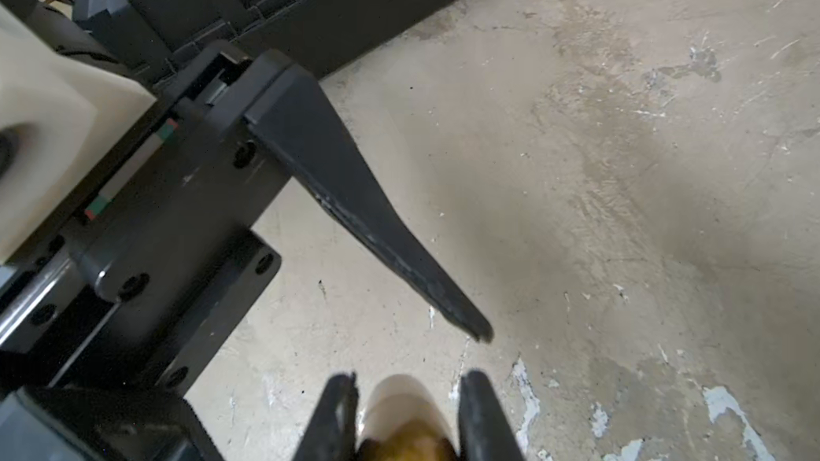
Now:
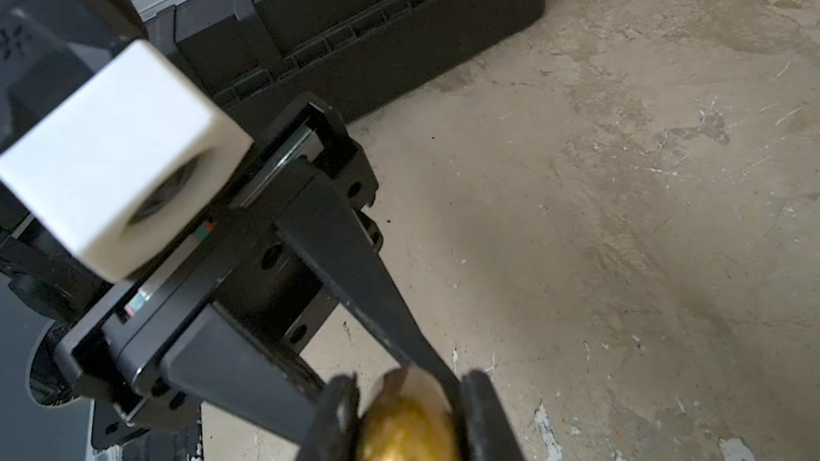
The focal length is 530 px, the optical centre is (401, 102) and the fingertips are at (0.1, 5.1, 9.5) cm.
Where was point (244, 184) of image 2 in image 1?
[139, 149]
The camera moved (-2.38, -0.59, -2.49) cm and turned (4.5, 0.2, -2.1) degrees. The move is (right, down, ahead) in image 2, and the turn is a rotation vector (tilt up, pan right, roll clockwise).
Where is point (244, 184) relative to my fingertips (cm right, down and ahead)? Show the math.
In image 1: (139, 149)
Lens distortion: small
Corrected for the turn = (139, 149) rotated by (-4.5, -0.2, 2.1) degrees = (132, 182)
Shift in x = 132 - 244 = -112 px
Pixels from centre = 132 - 401 = -269 px
Depth = (focal length * move right - pixels from centre * move ahead) / shift = (530 * (-2.38) - (-269) * (-2.49)) / (-112) = (-1261.4 - 669.81) / (-112) = -1931.21 / (-112) = 17.2 cm
Right of the camera ≈ -5.1 cm
Down from the camera ≈ 2.5 cm
From the fingertips = (right, down, depth) - fingertips = (-5.1, 2.5, 17.2) - (0.1, 5.1, 9.5) = (-5.2, -2.6, 7.7) cm
If I closed now, would that point be between the fingertips? no
